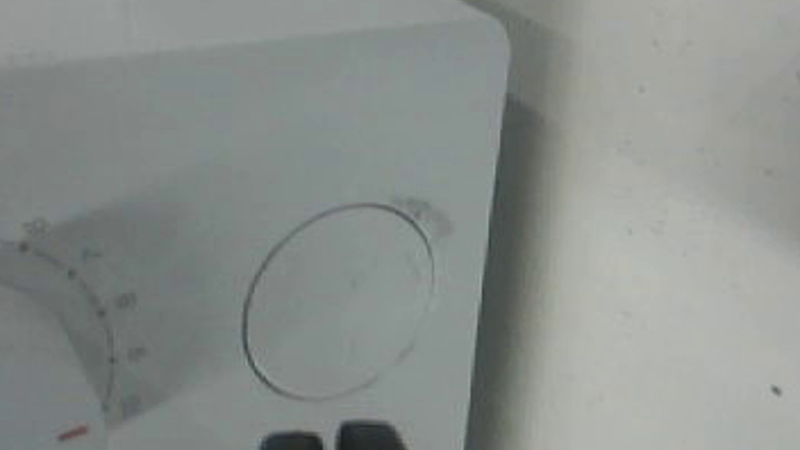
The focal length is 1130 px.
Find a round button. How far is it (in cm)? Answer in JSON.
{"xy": [339, 303], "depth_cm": 17.6}
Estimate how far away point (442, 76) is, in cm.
16.7
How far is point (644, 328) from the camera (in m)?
0.18
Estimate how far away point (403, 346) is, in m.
0.18
